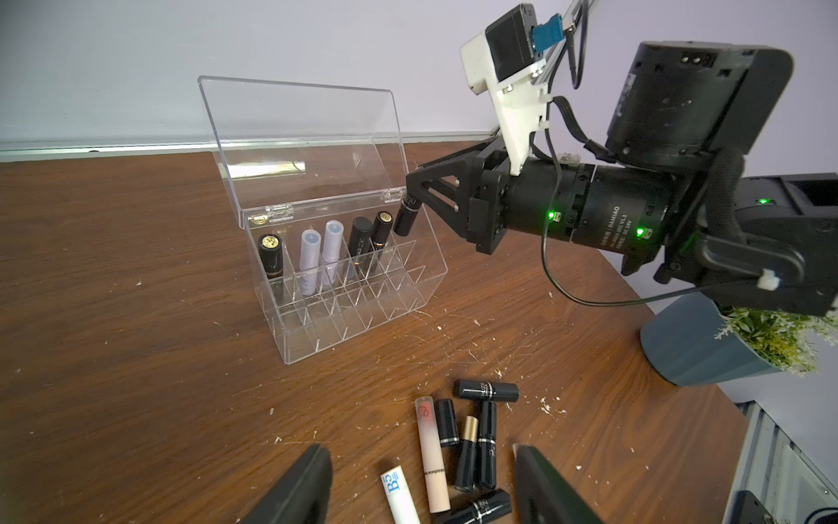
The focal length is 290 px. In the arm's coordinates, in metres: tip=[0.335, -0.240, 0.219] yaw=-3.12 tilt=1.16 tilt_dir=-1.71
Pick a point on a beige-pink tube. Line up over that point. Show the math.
Beige-pink tube: at (433, 477)
Spot straight below the gripper: (335, 500)
Offset right in the image ~ 0.081 m
Offset up in the image ~ 0.017 m
Image right, in the arm's axes = (cos(yaw), sin(yaw)) = (cos(-3.12), sin(-3.12)) = (-1.000, -0.022)
Image up, in the arm's axes = (-sin(yaw), cos(yaw)) = (0.022, -1.000)
Move = offset right * image right + offset up * image up = 0.081 * (-1.000, -0.022) + 0.017 * (0.022, -1.000) = (-0.081, -0.019) m
Goal = tip + move = (0.335, -0.240) + (-0.081, -0.019) = (0.254, -0.259) m
Length of the move = sqrt((-0.081)**2 + (-0.019)**2) = 0.083 m
Already lined up (within 0.02 m)? 0.083 >= 0.02, so no
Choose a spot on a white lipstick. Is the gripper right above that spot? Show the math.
White lipstick: at (399, 494)
Spot straight below the gripper: (335, 500)
Offset right in the image ~ 0.050 m
Offset up in the image ~ 0.005 m
Image right, in the arm's axes = (cos(yaw), sin(yaw)) = (cos(-3.12), sin(-3.12)) = (-1.000, -0.022)
Image up, in the arm's axes = (-sin(yaw), cos(yaw)) = (0.022, -1.000)
Move = offset right * image right + offset up * image up = 0.050 * (-1.000, -0.022) + 0.005 * (0.022, -1.000) = (-0.050, -0.006) m
Goal = tip + move = (0.335, -0.240) + (-0.050, -0.006) = (0.285, -0.246) m
Length of the move = sqrt((-0.050)**2 + (-0.006)**2) = 0.050 m
Lined up (within 0.02 m)? 0.050 >= 0.02, so no
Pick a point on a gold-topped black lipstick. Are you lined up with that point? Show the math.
Gold-topped black lipstick: at (382, 229)
Spot straight below the gripper: (335, 500)
Offset right in the image ~ 0.001 m
Offset up in the image ~ 0.221 m
Image right, in the arm's axes = (cos(yaw), sin(yaw)) = (cos(-3.12), sin(-3.12)) = (-1.000, -0.022)
Image up, in the arm's axes = (-sin(yaw), cos(yaw)) = (0.022, -1.000)
Move = offset right * image right + offset up * image up = 0.001 * (-1.000, -0.022) + 0.221 * (0.022, -1.000) = (0.004, -0.221) m
Goal = tip + move = (0.335, -0.240) + (0.004, -0.221) = (0.339, -0.461) m
Length of the move = sqrt(0.004**2 + (-0.221)**2) = 0.221 m
Lined up (within 0.02 m)? 0.221 >= 0.02, so no
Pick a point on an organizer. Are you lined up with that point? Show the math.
Organizer: at (358, 328)
Spot straight below the gripper: (335, 500)
Offset right in the image ~ -0.002 m
Offset up in the image ~ 0.143 m
Image right, in the arm's axes = (cos(yaw), sin(yaw)) = (cos(-3.12), sin(-3.12)) = (-1.000, -0.022)
Image up, in the arm's axes = (-sin(yaw), cos(yaw)) = (0.022, -1.000)
Move = offset right * image right + offset up * image up = -0.002 * (-1.000, -0.022) + 0.143 * (0.022, -1.000) = (0.005, -0.143) m
Goal = tip + move = (0.335, -0.240) + (0.005, -0.143) = (0.340, -0.383) m
Length of the move = sqrt(0.005**2 + (-0.143)**2) = 0.143 m
Lined up (within 0.02 m)? 0.143 >= 0.02, so no
